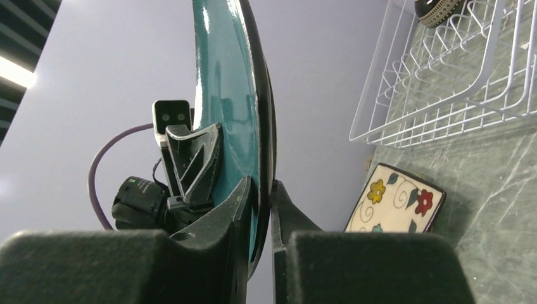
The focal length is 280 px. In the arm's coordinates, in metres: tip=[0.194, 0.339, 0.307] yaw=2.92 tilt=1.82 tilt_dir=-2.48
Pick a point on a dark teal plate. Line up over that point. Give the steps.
Dark teal plate: pixel (233, 91)
Spot straight below the gripper: right of the picture
Offset right in the picture ≈ 0.042 m (measured parallel to the ground, though from here the point appears left of the landing spot)
Offset up in the picture ≈ 0.019 m
Picture right, in the arm's axes = (cos(yaw), sin(yaw)) = (cos(2.92), sin(2.92)) = (-0.976, 0.220)
Picture up, in the arm's axes = (-sin(yaw), cos(yaw)) = (-0.220, -0.976)
Move = offset right × picture right + offset up × picture up = 0.042 × (-0.976, 0.220) + 0.019 × (-0.220, -0.976) = (-0.045, -0.009) m
Target = tip + move = (0.194, 0.339) + (-0.045, -0.009) = (0.149, 0.330) m
Length of the move = √((-0.045)² + (-0.009)²) = 0.046 m
Lined up before the move (within 0.02 m)? 0.046 ≥ 0.02, so no
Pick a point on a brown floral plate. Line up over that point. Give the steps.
Brown floral plate: pixel (401, 201)
Spot straight below the gripper: right of the picture
Offset right in the picture ≈ -0.019 m
Offset up in the picture ≈ 0.298 m
Picture right, in the arm's axes = (cos(yaw), sin(yaw)) = (cos(2.92), sin(2.92)) = (-0.976, 0.220)
Picture up, in the arm's axes = (-sin(yaw), cos(yaw)) = (-0.220, -0.976)
Move = offset right × picture right + offset up × picture up = -0.019 × (-0.976, 0.220) + 0.298 × (-0.220, -0.976) = (-0.047, -0.295) m
Target = tip + move = (0.194, 0.339) + (-0.047, -0.295) = (0.147, 0.044) m
Length of the move = √((-0.047)² + (-0.295)²) = 0.299 m
Lined up before the move (within 0.02 m)? 0.299 ≥ 0.02, so no
